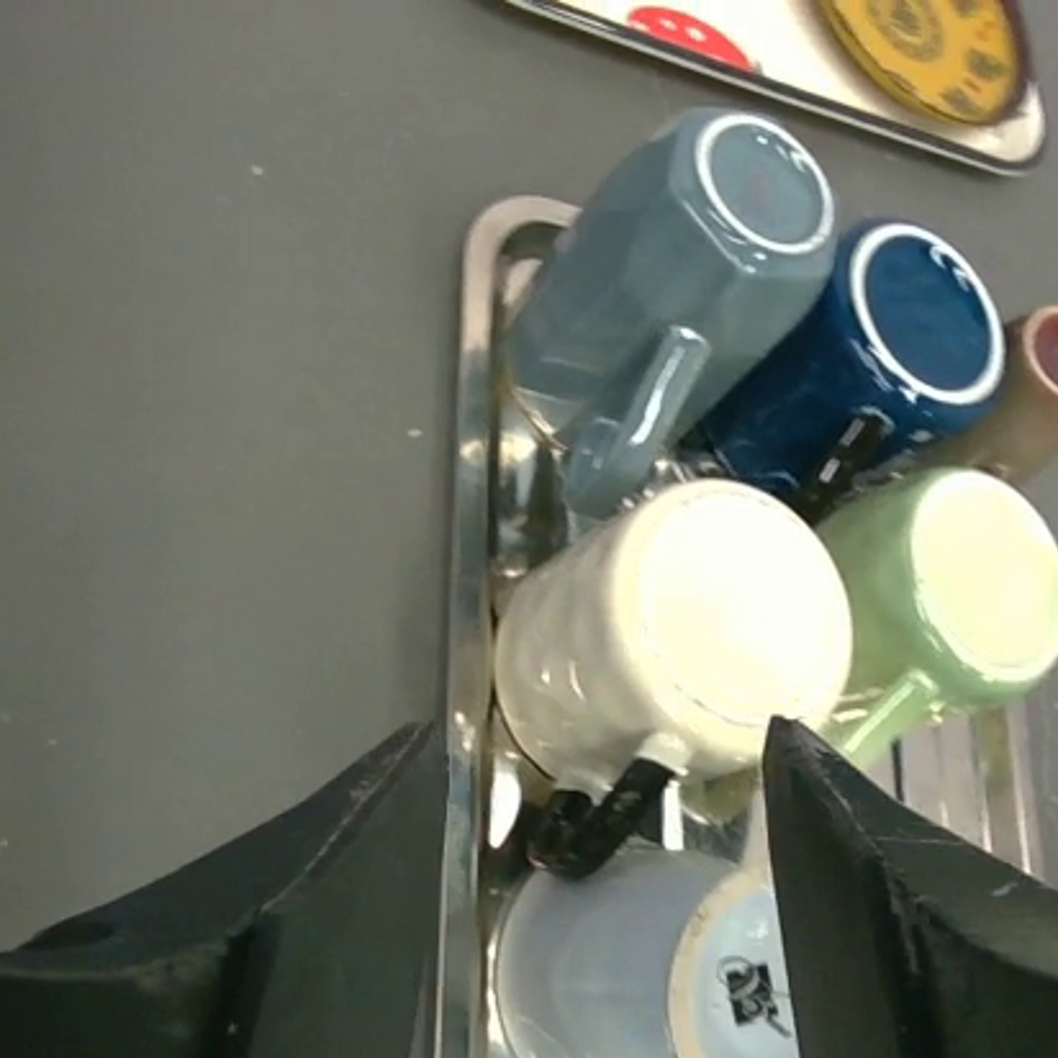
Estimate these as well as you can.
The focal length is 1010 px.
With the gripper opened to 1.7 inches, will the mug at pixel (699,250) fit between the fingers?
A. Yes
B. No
B.
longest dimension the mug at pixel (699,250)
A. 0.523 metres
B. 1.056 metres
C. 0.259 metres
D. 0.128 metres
D.
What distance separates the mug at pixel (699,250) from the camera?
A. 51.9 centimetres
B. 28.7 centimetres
B.
